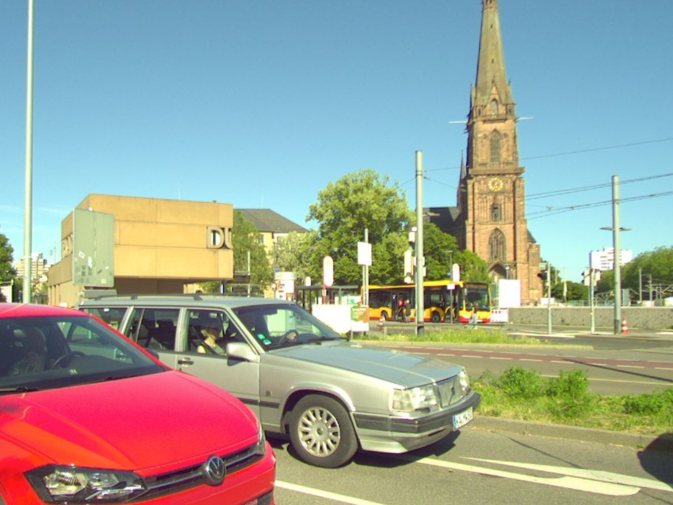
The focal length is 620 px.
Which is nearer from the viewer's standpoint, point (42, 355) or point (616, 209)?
point (42, 355)

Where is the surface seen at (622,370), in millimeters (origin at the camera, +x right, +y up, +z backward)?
(5897, -2438, -14200)

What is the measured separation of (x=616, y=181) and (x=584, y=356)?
1595 centimetres

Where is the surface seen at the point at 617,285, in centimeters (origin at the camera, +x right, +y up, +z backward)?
(1254, -151, -3092)

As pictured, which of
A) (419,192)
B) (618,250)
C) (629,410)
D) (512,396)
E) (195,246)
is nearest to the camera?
(629,410)

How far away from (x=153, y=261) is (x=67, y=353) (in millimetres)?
32734

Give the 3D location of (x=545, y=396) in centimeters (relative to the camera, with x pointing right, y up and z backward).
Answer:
(279, -192, -900)

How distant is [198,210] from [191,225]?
105cm

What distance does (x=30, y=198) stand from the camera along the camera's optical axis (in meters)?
13.8

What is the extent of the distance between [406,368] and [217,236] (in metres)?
34.3

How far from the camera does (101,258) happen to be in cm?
1292

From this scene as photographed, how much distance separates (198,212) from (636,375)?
2873 cm

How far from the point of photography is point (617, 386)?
11.8m

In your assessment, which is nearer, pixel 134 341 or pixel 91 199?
pixel 134 341

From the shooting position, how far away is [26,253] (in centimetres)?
1361

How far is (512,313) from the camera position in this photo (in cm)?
5271

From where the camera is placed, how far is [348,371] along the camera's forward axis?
5190 mm

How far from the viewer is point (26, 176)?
1383cm

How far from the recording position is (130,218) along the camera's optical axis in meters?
35.5

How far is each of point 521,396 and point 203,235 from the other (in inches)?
1220

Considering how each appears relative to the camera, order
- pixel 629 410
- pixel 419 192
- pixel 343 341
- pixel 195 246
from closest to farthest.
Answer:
pixel 343 341, pixel 629 410, pixel 419 192, pixel 195 246

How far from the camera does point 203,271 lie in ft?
124

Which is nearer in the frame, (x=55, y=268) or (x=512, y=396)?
(x=512, y=396)
